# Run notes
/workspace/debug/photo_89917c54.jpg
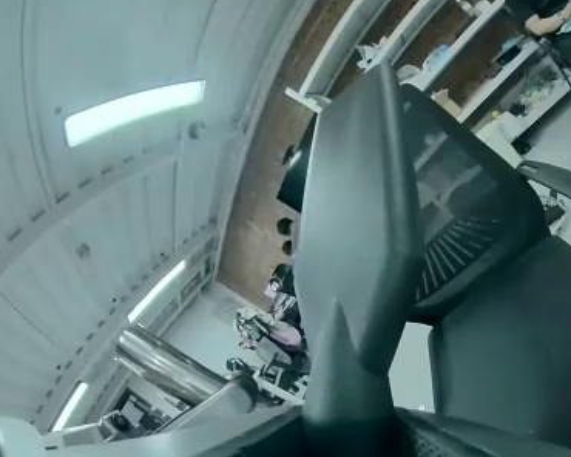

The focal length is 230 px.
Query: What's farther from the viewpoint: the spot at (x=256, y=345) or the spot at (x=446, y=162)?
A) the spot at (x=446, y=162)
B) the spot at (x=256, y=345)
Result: B
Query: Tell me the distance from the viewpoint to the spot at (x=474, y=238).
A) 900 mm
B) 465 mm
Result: B
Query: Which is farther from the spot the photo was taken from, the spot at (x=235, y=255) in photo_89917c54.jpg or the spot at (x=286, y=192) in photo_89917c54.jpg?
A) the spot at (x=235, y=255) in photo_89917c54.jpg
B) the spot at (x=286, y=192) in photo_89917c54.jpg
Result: A
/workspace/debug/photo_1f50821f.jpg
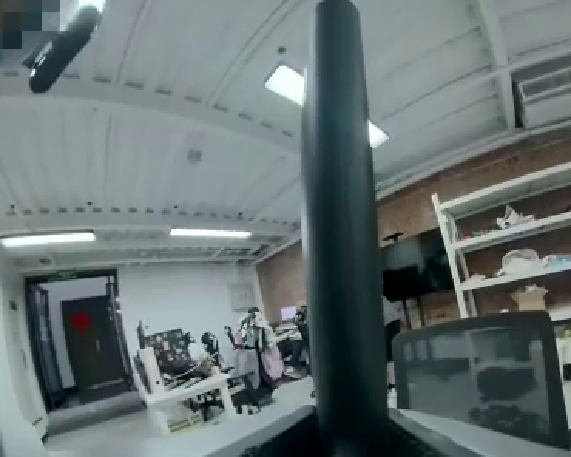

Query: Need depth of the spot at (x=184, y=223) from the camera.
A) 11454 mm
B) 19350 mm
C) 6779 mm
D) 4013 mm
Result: D
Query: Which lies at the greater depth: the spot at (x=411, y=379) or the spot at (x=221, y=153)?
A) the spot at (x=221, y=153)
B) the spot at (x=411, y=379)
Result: A
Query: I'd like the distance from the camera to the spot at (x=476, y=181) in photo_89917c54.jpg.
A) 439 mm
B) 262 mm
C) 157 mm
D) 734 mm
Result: A
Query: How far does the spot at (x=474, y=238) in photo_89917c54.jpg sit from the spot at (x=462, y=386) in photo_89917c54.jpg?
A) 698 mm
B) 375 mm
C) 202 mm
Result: B
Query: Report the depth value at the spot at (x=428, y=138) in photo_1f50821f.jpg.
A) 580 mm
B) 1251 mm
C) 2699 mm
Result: C
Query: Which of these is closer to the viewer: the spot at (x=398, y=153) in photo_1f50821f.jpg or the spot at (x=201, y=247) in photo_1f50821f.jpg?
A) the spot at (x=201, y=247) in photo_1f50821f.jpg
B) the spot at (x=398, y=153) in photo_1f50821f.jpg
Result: B
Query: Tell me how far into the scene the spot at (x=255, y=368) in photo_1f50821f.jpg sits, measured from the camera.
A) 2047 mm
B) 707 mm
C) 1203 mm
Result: A
